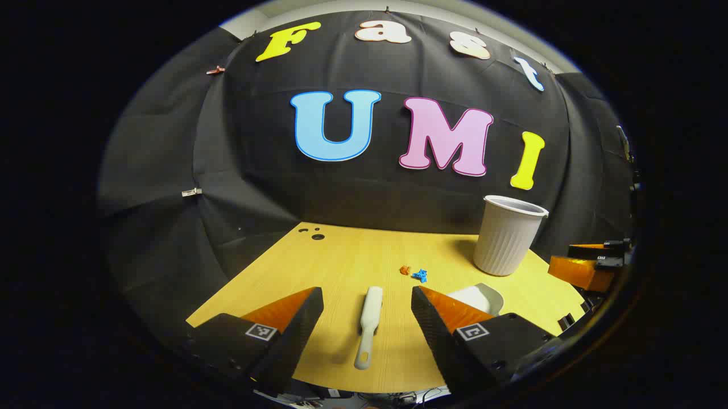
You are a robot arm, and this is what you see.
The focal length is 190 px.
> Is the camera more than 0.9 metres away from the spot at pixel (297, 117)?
no
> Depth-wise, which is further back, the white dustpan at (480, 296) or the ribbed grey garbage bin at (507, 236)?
the ribbed grey garbage bin
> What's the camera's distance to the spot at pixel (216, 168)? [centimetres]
approximately 58.9 centimetres
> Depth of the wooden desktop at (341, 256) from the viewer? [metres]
approximately 0.561 metres
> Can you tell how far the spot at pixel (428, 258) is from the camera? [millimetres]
approximately 560 millimetres
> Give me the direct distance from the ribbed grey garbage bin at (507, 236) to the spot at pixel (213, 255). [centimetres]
approximately 113.1 centimetres
